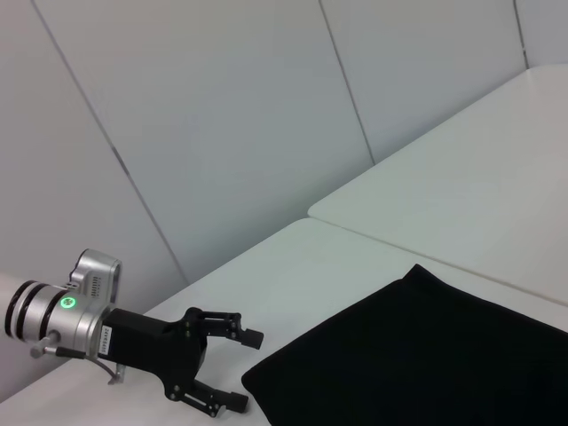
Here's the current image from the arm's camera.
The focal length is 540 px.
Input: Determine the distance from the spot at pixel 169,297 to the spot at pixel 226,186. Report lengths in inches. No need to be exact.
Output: Roughly 8 in.
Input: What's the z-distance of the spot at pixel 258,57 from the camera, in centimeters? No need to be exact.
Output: Roughly 84 cm from the viewpoint.
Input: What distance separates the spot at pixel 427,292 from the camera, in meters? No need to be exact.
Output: The spot at pixel 427,292 sits about 0.57 m away.
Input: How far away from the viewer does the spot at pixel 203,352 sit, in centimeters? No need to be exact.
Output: 52 cm or so.
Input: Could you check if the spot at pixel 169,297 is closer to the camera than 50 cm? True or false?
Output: False
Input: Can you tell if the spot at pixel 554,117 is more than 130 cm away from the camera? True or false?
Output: False
